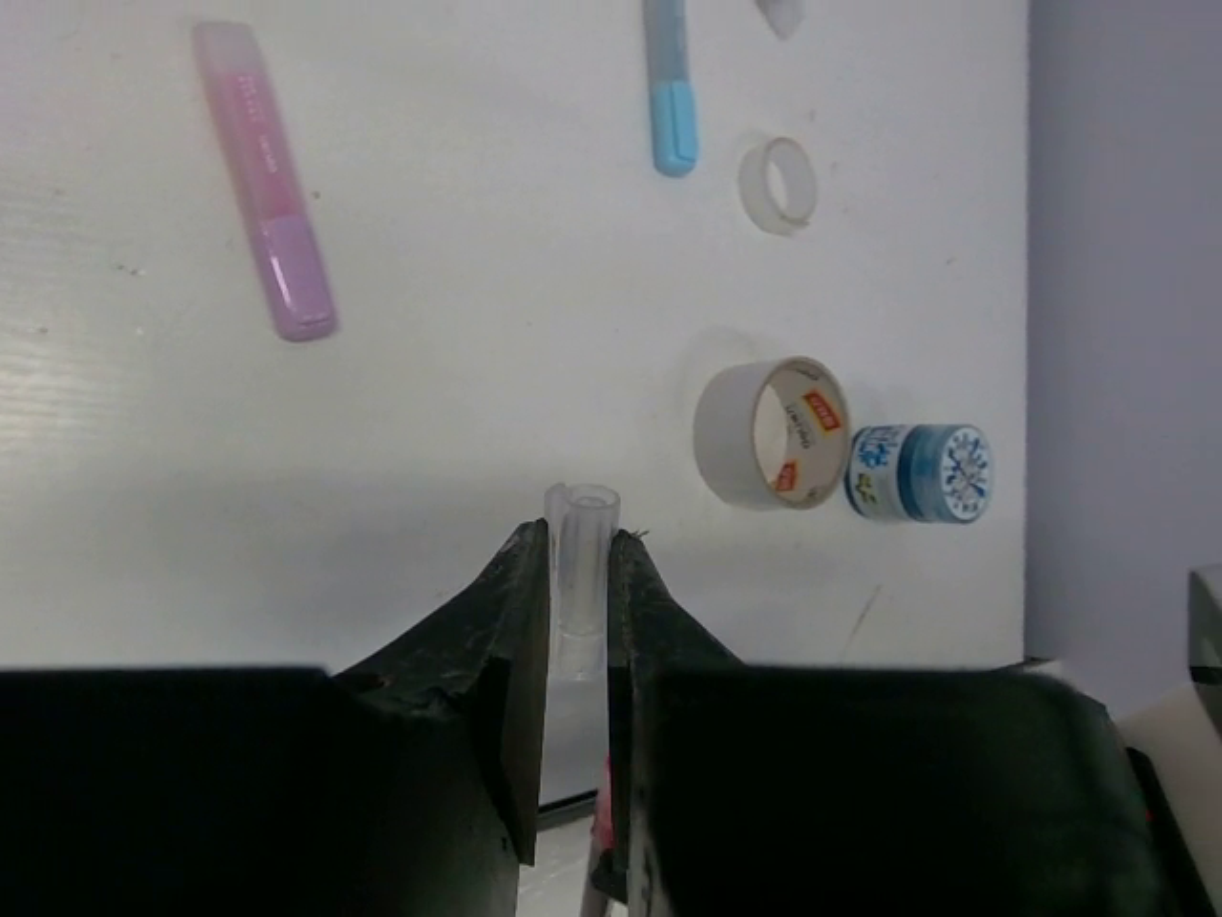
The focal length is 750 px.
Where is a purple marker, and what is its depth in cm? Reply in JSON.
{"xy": [243, 113], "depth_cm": 27.9}
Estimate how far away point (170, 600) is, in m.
0.277
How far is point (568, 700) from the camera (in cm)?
37.9
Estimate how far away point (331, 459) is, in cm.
31.0
